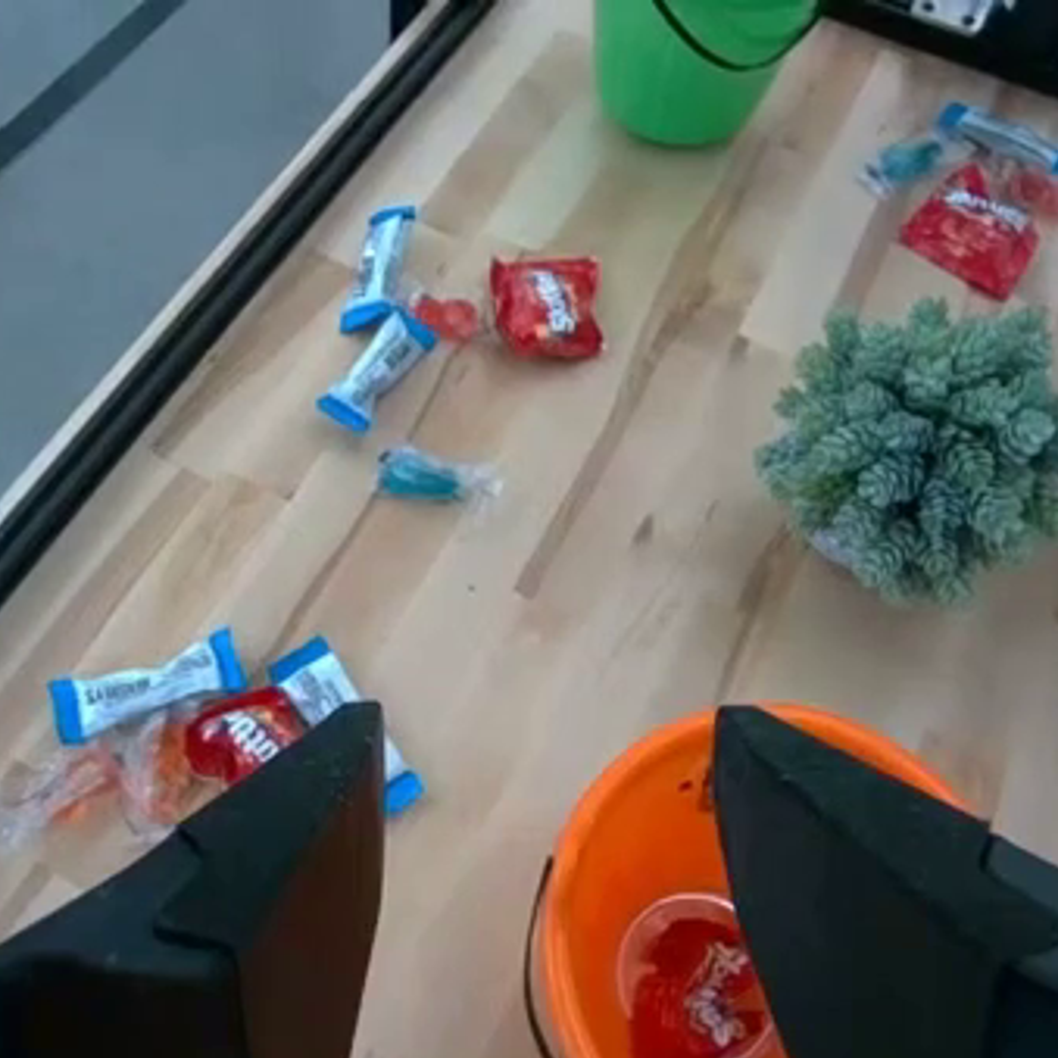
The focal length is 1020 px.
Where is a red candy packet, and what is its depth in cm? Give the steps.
Location: (547, 291)
Edges: (494, 308), (591, 308)
Span in pixels = 591 − 494 = 97 px
Real span ≈ 5.8 cm
Depth = focal length × real span / span in pixels = 1020 × 5.8 / 97 = 61.0 cm
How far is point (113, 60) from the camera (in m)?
1.958
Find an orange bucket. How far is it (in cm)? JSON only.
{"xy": [622, 813], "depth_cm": 37.9}
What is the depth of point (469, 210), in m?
0.657
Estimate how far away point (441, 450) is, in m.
0.575
